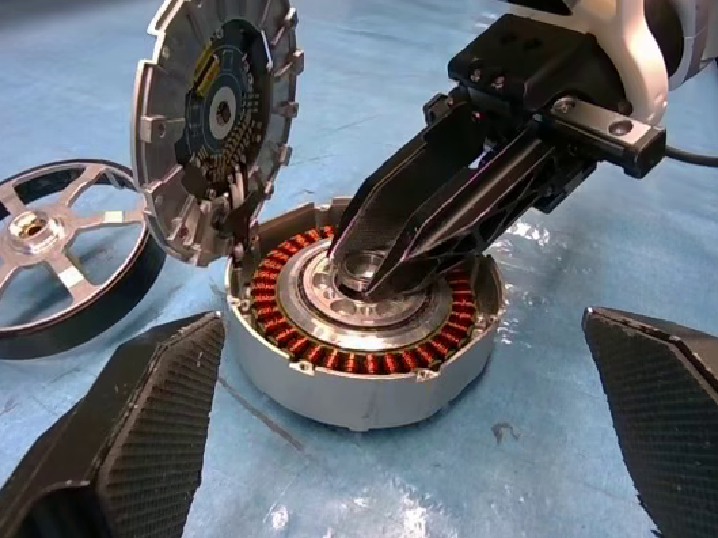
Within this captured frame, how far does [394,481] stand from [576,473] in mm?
56

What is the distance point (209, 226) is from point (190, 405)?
0.279 feet

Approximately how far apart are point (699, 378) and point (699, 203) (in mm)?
282

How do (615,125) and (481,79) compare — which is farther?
(481,79)

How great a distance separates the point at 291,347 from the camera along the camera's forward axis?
6.29 inches

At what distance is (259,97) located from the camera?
0.563ft

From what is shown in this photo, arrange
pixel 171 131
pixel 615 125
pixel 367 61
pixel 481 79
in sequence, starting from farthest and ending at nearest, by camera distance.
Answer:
pixel 367 61 > pixel 481 79 > pixel 615 125 > pixel 171 131

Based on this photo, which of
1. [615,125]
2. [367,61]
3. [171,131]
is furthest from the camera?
[367,61]

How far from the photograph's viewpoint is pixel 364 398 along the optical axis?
149 millimetres

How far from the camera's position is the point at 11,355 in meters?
0.172

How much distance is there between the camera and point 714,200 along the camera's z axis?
0.308m

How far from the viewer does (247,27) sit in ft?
0.499

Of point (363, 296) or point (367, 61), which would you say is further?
point (367, 61)

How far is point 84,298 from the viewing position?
0.173m

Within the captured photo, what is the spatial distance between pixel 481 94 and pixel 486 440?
11.1 centimetres

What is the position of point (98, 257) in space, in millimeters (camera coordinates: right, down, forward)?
(-109, -5, 223)

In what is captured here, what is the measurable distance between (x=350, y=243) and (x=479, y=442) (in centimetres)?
7.6

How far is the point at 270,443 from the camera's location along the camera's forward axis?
162mm

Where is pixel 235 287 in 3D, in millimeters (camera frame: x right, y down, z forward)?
(-40, 6, 176)

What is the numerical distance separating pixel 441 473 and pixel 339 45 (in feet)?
1.407

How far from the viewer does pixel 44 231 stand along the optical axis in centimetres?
18.5

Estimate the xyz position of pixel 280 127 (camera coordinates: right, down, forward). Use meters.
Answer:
(-0.027, -0.049, 0.187)

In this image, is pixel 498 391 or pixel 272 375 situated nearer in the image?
pixel 272 375
